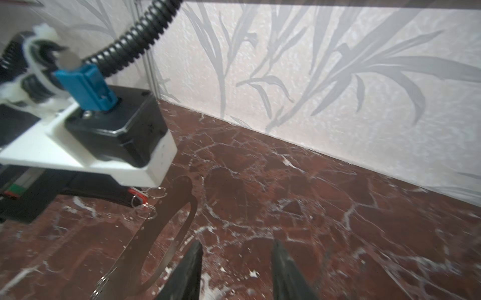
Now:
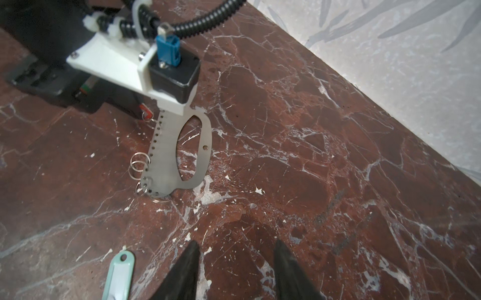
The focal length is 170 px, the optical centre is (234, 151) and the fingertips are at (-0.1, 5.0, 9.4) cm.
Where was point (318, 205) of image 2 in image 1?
[311, 271]
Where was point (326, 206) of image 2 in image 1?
[319, 269]
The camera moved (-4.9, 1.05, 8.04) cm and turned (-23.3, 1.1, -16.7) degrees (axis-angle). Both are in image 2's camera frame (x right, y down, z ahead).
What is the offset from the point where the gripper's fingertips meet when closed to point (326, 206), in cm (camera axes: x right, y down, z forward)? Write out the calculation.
Same point in image 1: (319, 269)
Lens distortion: small
Corrected for the turn = (319, 269) rotated by (23.3, -1.1, 16.7) degrees = (279, 200)
Parallax in x = 279 − 326 = -47 px
Pixels from centre = 279 − 234 = 45 px
Depth = (focal length × move right − pixels from centre × move ahead) ÷ parallax = (170 × (-4.9) − 45 × 8.04) ÷ (-47) = (-833 − 361.8) ÷ (-47) = -1194.8 ÷ (-47) = 25.4 cm
Right of the camera ≈ 13.8 cm
Down from the camera ≈ 7.9 cm
Offset = (right, down, depth) − fingertips = (13.8, 7.9, 25.4) − (-0.1, 5.0, 9.4) = (13.9, 2.9, 16.0) cm
Between the fingers? no
